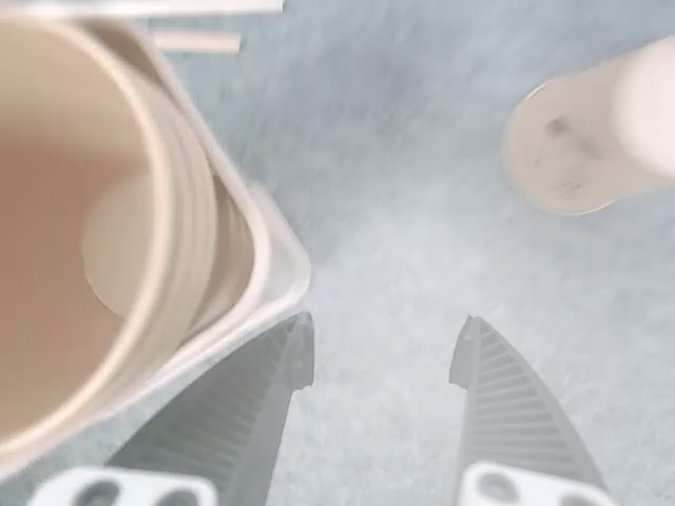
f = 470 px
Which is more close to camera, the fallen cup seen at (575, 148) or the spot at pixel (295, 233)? fallen cup seen at (575, 148)
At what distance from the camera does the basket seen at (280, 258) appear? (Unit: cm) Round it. 25
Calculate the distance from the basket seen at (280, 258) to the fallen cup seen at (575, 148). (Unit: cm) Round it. 15
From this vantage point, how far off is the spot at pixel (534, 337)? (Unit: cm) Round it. 26
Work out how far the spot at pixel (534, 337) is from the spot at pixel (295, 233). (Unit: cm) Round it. 14
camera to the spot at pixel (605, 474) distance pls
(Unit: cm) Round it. 27
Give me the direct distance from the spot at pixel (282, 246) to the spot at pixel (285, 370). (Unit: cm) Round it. 14
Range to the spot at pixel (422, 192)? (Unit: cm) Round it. 26
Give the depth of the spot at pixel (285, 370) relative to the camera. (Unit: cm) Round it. 12
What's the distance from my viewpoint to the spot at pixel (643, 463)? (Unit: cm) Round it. 27
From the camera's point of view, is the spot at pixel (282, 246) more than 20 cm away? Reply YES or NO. YES
